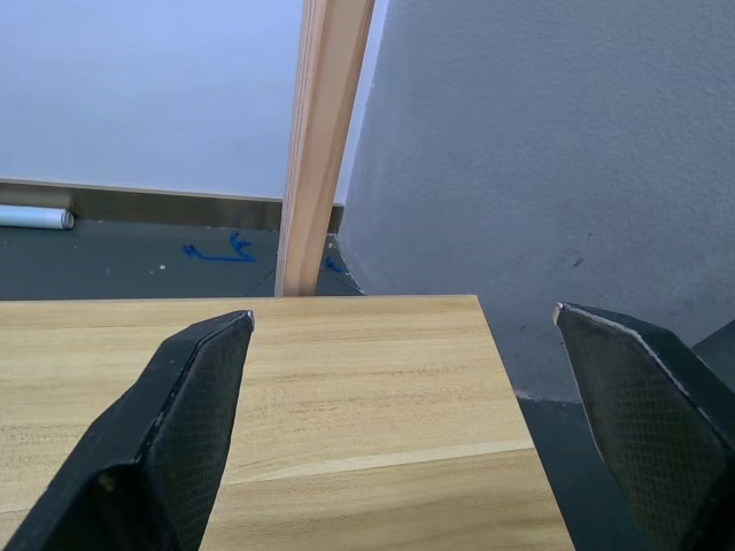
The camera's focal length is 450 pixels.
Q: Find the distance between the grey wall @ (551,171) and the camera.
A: I'd estimate 0.566 metres.
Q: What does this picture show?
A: Two dark gripper fingers reach over a light wooden surface, with an upright wooden post and pale walls behind it.
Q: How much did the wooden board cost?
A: Can't tell from the photo.
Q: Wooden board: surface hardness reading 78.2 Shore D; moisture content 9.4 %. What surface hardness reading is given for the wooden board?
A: The surface hardness reading given is 78.2 Shore D.
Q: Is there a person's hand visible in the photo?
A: No, no hand is visible.
